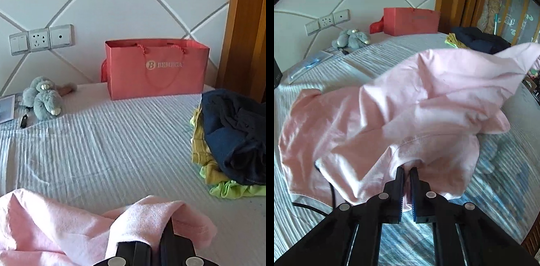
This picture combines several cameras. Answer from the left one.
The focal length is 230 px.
<question>Depth of point column 55, row 240 from the viewer? I need it in centimeters. Leave out the unit.</question>
<answer>22.8</answer>
<question>How far apart, point to point, are point column 55, row 240 and the grey plush toy seen at column 45, row 99? I need it in centimeters. Leave out the unit.</question>
<answer>38.2</answer>
<question>The red paper bag seen at column 155, row 71 and the pink garment seen at column 15, row 233: distance? I need it in centimeters. Leave out the unit.</question>
<answer>49.8</answer>
<question>Say how far point column 224, row 32 is from point column 261, row 248. I need it in centimeters. Leave out the unit.</question>
<answer>87.6</answer>
<question>Is the pink garment seen at column 15, row 233 nearer to the camera than point column 77, row 82, or the other way round?</question>
<answer>pink garment seen at column 15, row 233</answer>
<question>At what distance from the camera does point column 103, row 197 appear? I need it in centimeters. Leave out the unit.</question>
<answer>34.6</answer>
<question>Give me the depth of point column 224, row 32. I need it in centimeters. Leave out the unit.</question>
<answer>85.4</answer>
<question>Give the depth of the grey plush toy seen at column 45, row 99 relative to the camera. I need it in centimeters. Leave out the unit.</question>
<answer>52.6</answer>
